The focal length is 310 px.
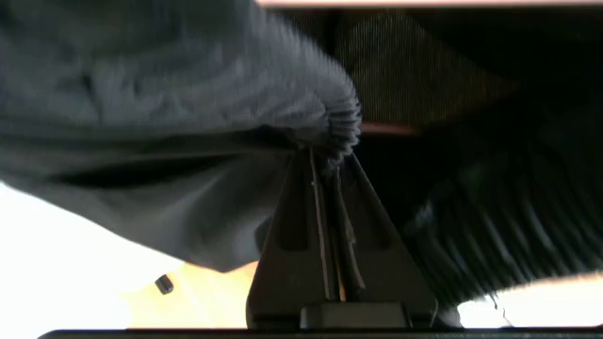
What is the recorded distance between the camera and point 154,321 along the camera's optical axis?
1169 mm

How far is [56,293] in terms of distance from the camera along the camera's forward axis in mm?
345

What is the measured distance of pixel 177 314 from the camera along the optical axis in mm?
1171

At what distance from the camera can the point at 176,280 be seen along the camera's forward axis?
3.902 ft

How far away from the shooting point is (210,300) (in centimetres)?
117.2

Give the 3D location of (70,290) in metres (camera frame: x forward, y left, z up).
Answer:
(0.363, 0.276, -0.144)

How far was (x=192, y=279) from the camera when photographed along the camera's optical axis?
3.898 ft

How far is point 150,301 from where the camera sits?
118.3 cm

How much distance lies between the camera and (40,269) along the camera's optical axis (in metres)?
0.321

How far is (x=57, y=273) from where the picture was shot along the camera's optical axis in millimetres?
339
